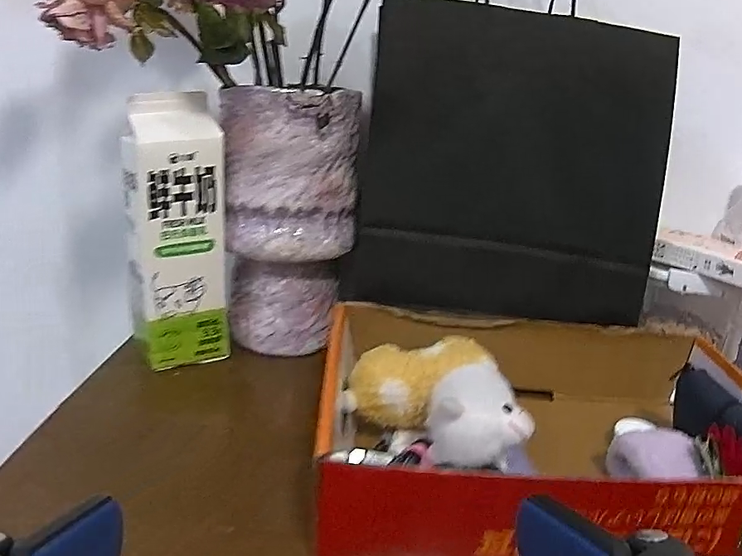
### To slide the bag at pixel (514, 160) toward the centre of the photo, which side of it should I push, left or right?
right

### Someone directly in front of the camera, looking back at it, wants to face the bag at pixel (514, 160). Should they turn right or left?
left

